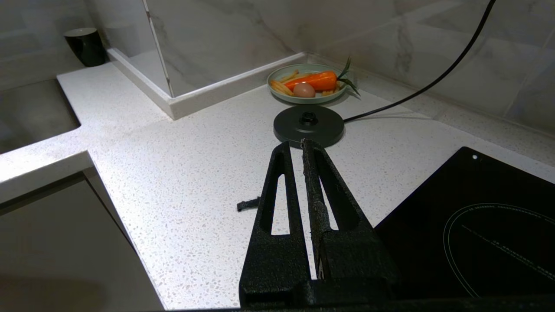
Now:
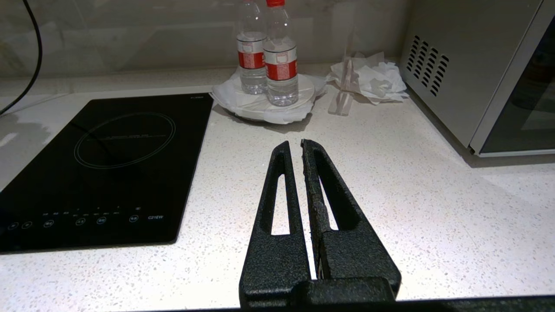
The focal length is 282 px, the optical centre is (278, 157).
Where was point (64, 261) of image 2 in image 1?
[191, 232]
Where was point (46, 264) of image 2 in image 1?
[176, 231]
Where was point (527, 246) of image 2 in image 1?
out of view
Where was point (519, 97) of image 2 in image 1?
out of view
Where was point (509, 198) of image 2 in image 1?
out of view
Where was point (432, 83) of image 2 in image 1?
out of view
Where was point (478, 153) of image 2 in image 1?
out of view
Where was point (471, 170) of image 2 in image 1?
out of view
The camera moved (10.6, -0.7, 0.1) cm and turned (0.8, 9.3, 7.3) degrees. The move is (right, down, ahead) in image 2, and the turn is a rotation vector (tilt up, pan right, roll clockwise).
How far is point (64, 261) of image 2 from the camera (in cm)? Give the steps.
Match in image 1: (191, 232)
Lens distortion: small
Corrected for the turn = (191, 232) rotated by (-0.8, -9.3, -7.3) degrees = (149, 255)
Parallax in x = 149 − 64 = 85 px
Pixels from centre = 149 − 278 = -129 px
Depth = (focal length × move right − pixels from centre × move ahead) ÷ parallax = (282 × 10.6 − (-129) × 0.1) ÷ 85 = (2989.2 − (-12.9)) ÷ 85 = 3002.1 ÷ 85 = 35.3 cm
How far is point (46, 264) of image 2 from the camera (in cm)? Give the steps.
Match in image 1: (176, 231)
Lens distortion: small
Corrected for the turn = (176, 231) rotated by (-0.8, -9.3, -7.3) degrees = (132, 257)
Parallax in x = 132 − 46 = 86 px
Pixels from centre = 132 − 278 = -146 px
Depth = (focal length × move right − pixels from centre × move ahead) ÷ parallax = (282 × 10.6 − (-146) × 0.1) ÷ 86 = (2989.2 − (-14.6)) ÷ 86 = 3003.8 ÷ 86 = 34.9 cm
